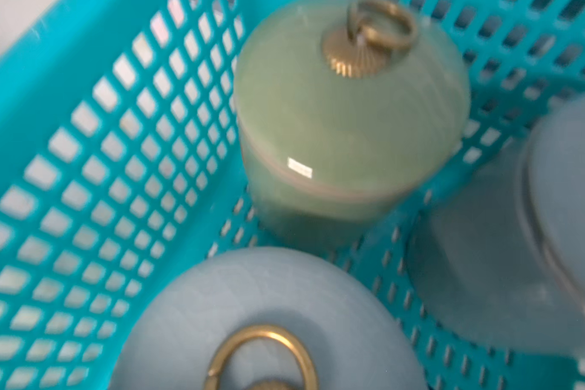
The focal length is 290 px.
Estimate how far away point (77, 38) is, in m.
0.083
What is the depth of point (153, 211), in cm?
14.3
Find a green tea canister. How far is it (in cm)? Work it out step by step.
Pixel: (349, 119)
Endpoints: (261, 22), (408, 193)
Apparent size = √((408 − 261)² + (193 − 22)²) = 225 px
Real size ≈ 7.3 cm
Distance = focal length × real size ÷ apparent size = 290 × 7.3 ÷ 225 = 9.4 cm
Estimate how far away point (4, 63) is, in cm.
7.8
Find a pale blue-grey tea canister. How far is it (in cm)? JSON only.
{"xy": [266, 326], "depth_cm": 6.2}
